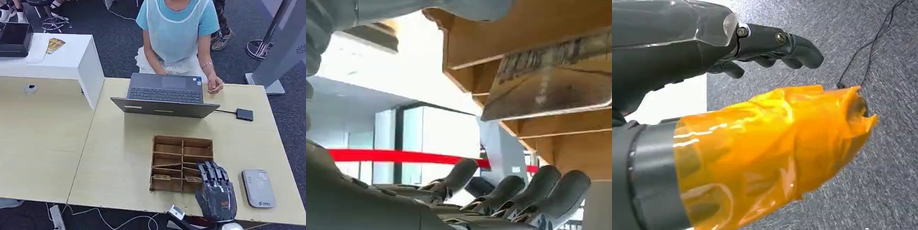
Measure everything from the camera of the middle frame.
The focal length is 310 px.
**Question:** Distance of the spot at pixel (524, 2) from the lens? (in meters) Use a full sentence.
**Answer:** The camera sees the spot at pixel (524, 2) at a depth of 0.141 meters.

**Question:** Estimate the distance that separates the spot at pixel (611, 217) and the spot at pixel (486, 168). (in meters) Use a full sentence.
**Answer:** The straight-line distance between the spot at pixel (611, 217) and the spot at pixel (486, 168) is 1.262 meters.

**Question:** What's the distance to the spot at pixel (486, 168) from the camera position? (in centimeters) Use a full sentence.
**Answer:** Seen from the camera, the spot at pixel (486, 168) lies at a depth of 152.5 centimeters.

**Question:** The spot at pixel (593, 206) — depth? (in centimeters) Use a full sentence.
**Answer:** The spot at pixel (593, 206) sits 28.9 centimeters from the camera.

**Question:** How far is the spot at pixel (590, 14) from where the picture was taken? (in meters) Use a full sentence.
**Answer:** From the lens, the spot at pixel (590, 14) is about 0.117 meters away.

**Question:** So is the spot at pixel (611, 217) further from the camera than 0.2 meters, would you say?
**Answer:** yep

